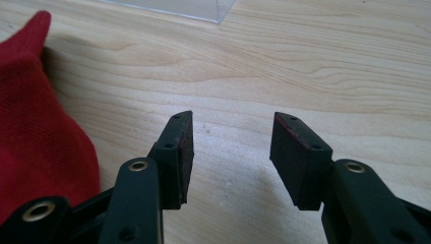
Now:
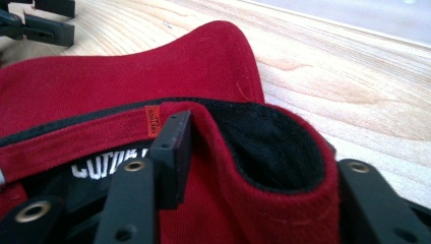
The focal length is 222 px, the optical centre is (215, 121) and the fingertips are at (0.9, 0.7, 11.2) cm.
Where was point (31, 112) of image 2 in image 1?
out of view
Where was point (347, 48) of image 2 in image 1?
[163, 28]
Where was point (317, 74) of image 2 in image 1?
[139, 49]
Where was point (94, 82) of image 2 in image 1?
out of view
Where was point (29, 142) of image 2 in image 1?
out of view
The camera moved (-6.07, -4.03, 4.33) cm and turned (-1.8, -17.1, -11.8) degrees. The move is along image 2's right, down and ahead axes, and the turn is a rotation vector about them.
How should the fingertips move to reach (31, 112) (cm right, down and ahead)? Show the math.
In image 1: out of view, so can't triangulate
Depth ≈ 15.0 cm
Right of the camera ≈ -12.6 cm
Down from the camera ≈ -0.6 cm
From the fingertips = (right, down, depth) − fingertips = (-12.6, -0.6, 15.0) − (0.9, 0.7, 11.2) = (-13.5, -1.3, 3.8) cm
Between the fingers? no
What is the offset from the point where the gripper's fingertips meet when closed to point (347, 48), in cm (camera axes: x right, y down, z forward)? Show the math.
In image 1: (163, 28)
Lens distortion: small
With the camera's turn undone = (163, 28) rotated by (1.8, 17.1, 11.8) degrees = (250, 19)
Shift in x = 250 − 347 = -97 px
Pixels from centre = 250 − 215 = 35 px
Depth = (focal length × move right − pixels from centre × move ahead) ÷ shift = (222 × (-6.07) − 35 × 4.33) ÷ (-97) = (-1347.54 − 151.55) ÷ (-97) = -1499.09 ÷ (-97) = 15.5 cm
Right of the camera = (x − centre x) × depth ÷ focal length = (347 − 215) × 15.5 ÷ 222 = 9.2 cm
Down from the camera = (y − centre y) × depth ÷ focal length = (48 − 121) × 15.5 ÷ 222 = -5.1 cm
From the fingertips = (right, down, depth) − fingertips = (9.2, -5.1, 15.5) − (0.9, 0.7, 11.2) = (8.3, -5.8, 4.3) cm
Between the fingers? no
